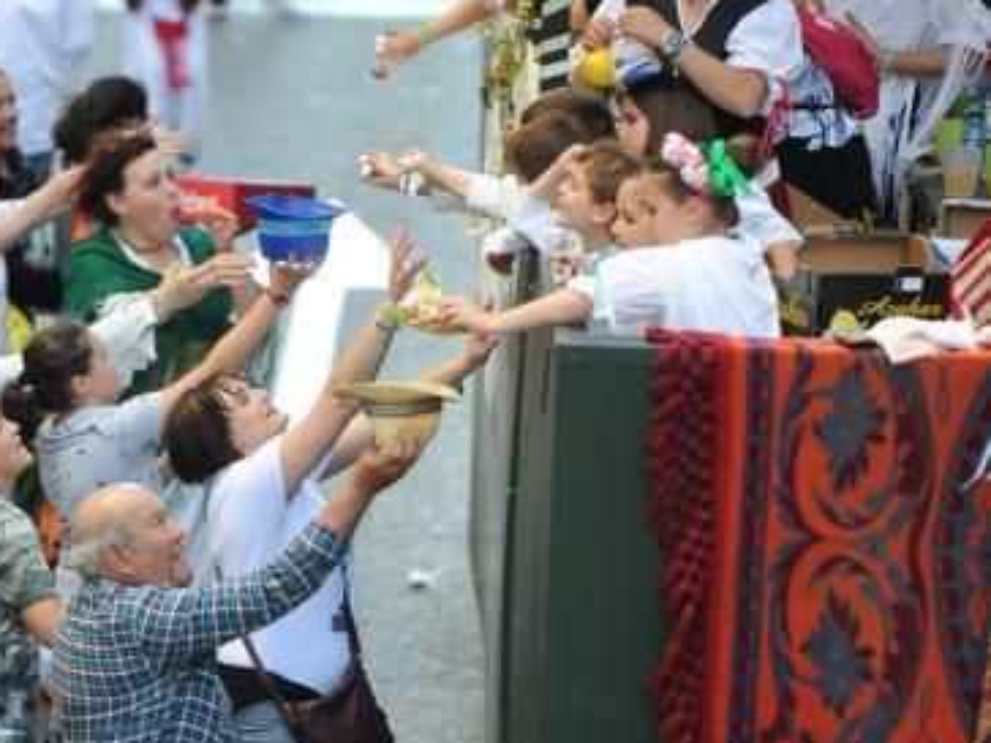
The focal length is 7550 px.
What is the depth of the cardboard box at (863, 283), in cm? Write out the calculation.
Edge pixels: (782, 299), (947, 273)
Real span ≈ 37.5 cm
Apparent span = √((947 - 782)² + (299 - 273)²) = 167 px
Distance = focal length × real span / apparent span = 7550 × 37.5 / 167 = 1695.4 cm
